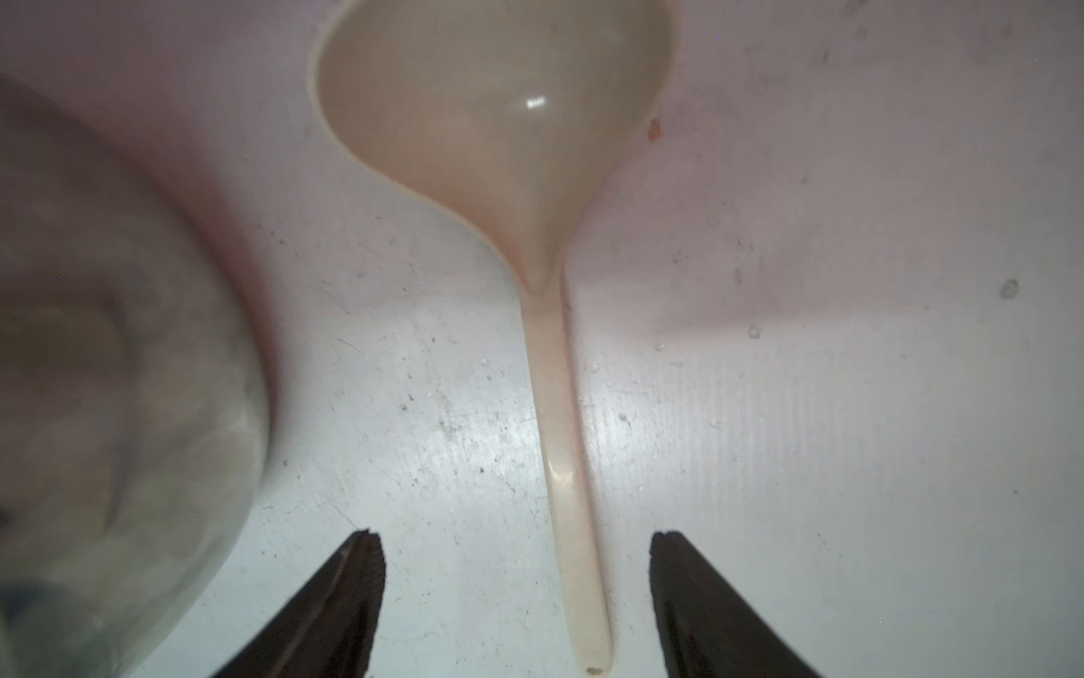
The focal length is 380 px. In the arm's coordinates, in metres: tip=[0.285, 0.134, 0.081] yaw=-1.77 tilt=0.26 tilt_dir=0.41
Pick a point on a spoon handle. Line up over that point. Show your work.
Spoon handle: at (543, 307)
Where the gripper would land: (550, 425)
Error right in the image ≈ -0.004 m
Error up in the image ≈ 0.046 m
Image right, in the arm's axes = (cos(yaw), sin(yaw)) = (cos(-1.77), sin(-1.77)) = (-0.198, -0.980)
Image up, in the arm's axes = (-sin(yaw), cos(yaw)) = (0.980, -0.198)
Move = error right · image right + error up · image up = -0.004 · (-0.198, -0.980) + 0.046 · (0.980, -0.198) = (0.046, -0.005) m
Goal = tip + move = (0.285, 0.134) + (0.046, -0.005) = (0.331, 0.129) m
Distance to move = √(0.046² + (-0.005)²) = 0.046 m
Already lined up (within 0.02 m)? 0.046 ≥ 0.02, so no
